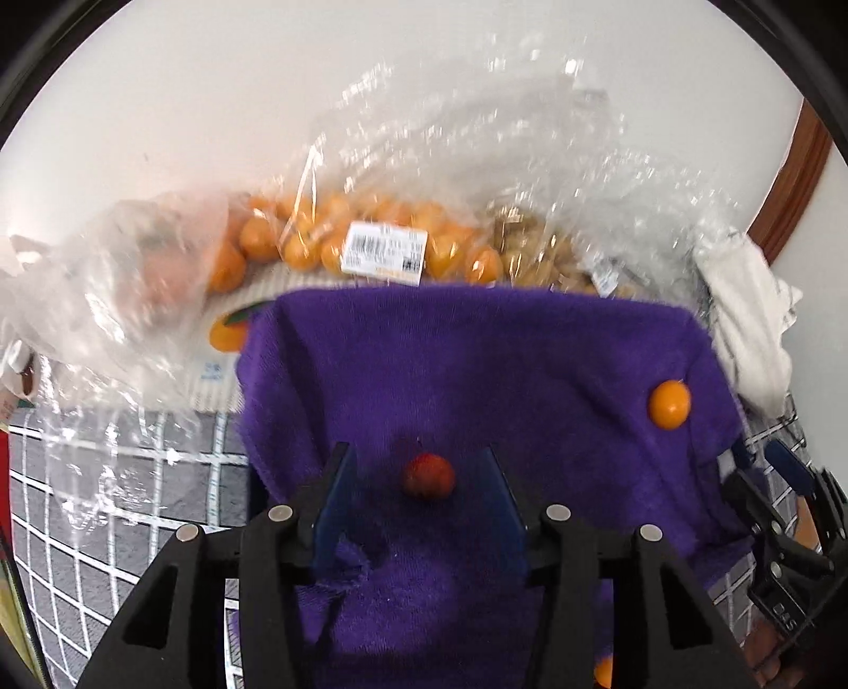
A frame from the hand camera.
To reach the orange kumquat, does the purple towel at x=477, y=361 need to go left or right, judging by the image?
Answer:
right
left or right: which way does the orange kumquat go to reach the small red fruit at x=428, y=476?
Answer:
left
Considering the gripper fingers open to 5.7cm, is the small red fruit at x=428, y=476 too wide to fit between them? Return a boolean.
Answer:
False
